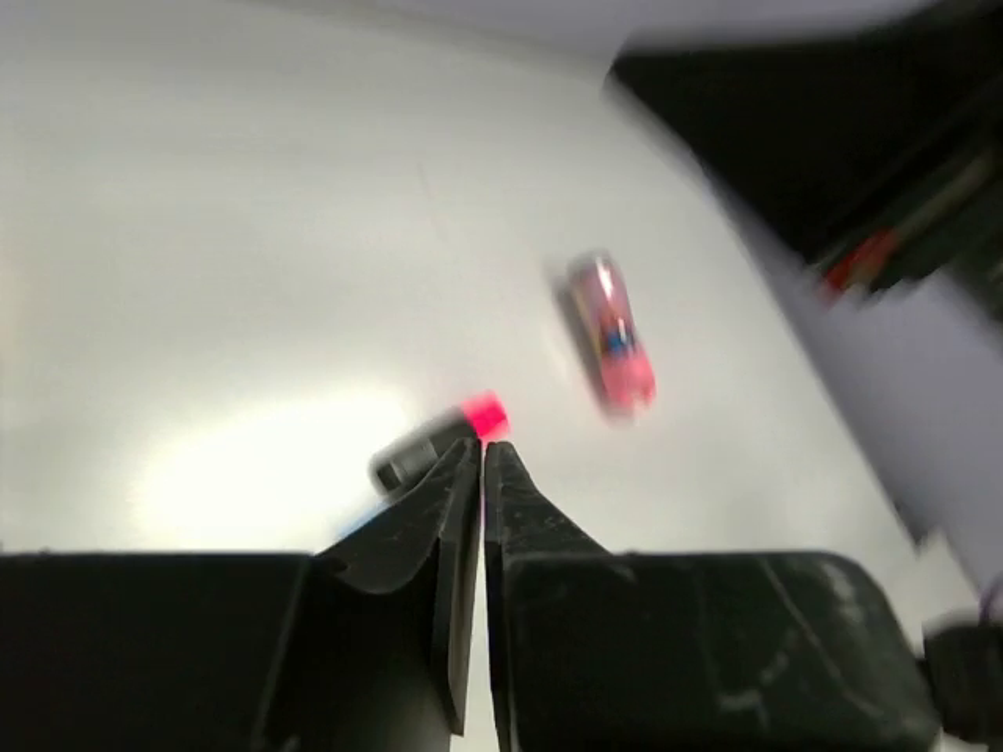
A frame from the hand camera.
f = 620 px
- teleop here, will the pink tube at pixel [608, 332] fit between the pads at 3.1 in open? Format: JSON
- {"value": true}
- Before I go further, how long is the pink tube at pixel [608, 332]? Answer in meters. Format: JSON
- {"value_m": 0.135}
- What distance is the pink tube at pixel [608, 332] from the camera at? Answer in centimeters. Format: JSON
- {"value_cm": 51.9}
